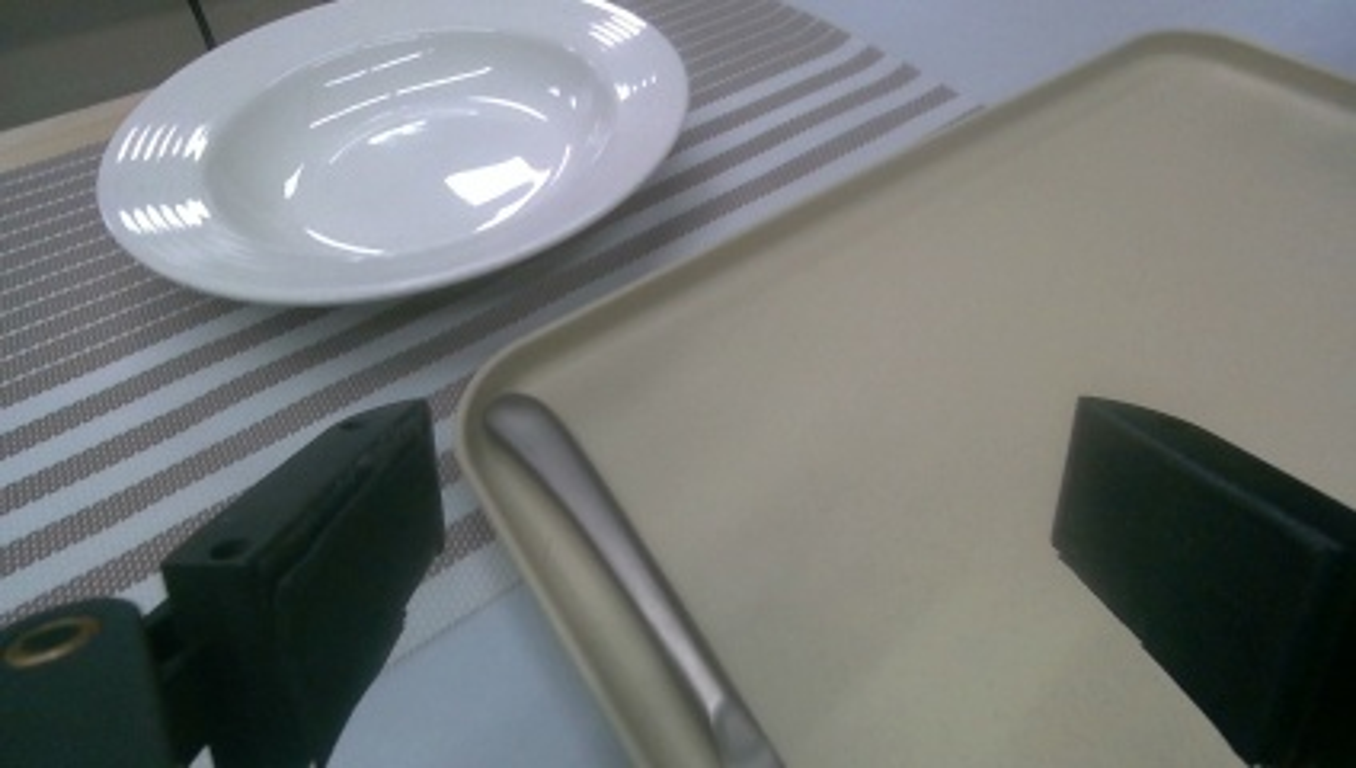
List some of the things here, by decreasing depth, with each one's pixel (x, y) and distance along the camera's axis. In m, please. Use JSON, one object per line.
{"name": "white plate", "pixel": [337, 152], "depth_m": 0.289}
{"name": "striped placemat", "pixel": [135, 408], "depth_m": 0.217}
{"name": "beige tray", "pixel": [839, 430], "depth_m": 0.203}
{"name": "silver metal utensil", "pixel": [519, 424], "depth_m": 0.201}

